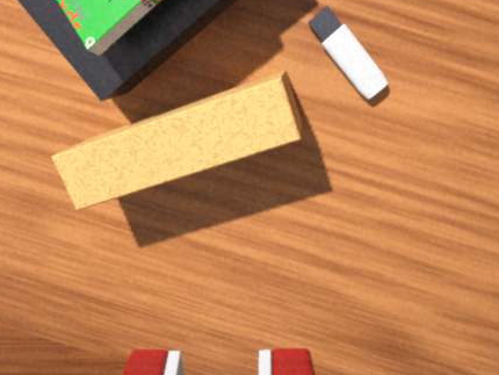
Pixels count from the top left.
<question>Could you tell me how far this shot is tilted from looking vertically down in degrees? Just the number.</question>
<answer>18</answer>
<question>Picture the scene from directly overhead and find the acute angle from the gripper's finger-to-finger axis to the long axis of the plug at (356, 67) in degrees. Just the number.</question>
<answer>50</answer>
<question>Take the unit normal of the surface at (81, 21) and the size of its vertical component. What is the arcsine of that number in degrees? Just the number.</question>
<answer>70</answer>
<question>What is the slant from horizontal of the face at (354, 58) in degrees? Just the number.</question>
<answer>1</answer>
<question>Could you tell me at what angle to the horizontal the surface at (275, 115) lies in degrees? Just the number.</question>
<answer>0</answer>
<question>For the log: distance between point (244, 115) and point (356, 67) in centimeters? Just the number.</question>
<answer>6.8</answer>
